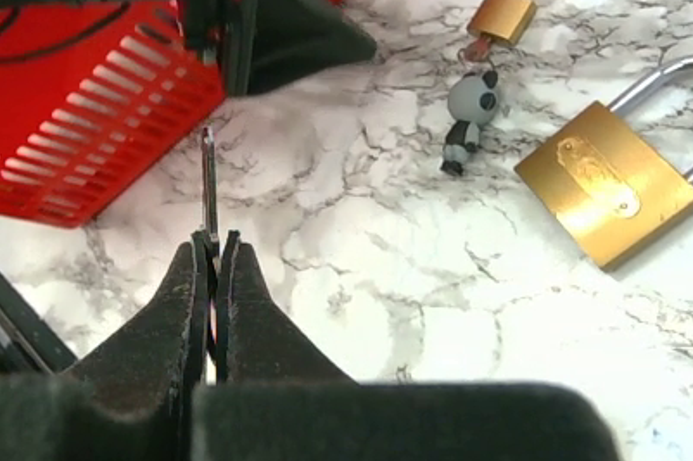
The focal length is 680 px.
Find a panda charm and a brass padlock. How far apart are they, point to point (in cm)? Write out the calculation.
Panda charm: at (474, 99), depth ≈ 35.5 cm
Brass padlock: at (612, 190), depth ≈ 29.5 cm
Offset in the image plane ≈ 6.2 cm
Depth offset = 35.5 − 29.5 = 6.0 cm
Total distance = √(offset in the image plane² + depth offset²) = √(6.2² + 6.0²) = 8.6 cm
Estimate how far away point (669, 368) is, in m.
0.270
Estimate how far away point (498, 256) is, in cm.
33.7
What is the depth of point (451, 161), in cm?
36.3
